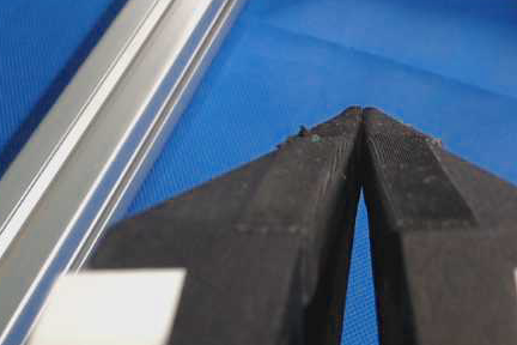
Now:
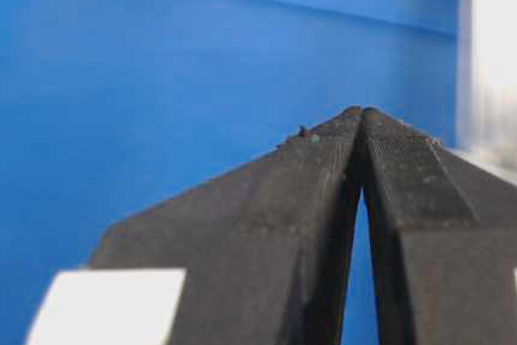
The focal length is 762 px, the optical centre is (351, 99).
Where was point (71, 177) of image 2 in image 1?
hidden
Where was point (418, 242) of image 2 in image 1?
on the gripper
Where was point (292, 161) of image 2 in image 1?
on the gripper
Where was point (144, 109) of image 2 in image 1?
hidden
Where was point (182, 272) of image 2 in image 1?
on the gripper
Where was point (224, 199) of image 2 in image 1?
on the gripper
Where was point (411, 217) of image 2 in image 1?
on the gripper
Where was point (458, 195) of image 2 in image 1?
on the gripper
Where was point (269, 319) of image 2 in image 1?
on the gripper
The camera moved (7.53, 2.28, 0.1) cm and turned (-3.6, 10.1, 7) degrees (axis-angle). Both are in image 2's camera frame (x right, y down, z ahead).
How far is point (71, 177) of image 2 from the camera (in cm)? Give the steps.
In image 1: hidden, so can't triangulate
Depth by eye ≈ 24.5 cm
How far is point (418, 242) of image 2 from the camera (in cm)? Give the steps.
In image 1: it moves with the camera, so can't triangulate
Depth by eye ≈ 7.3 cm
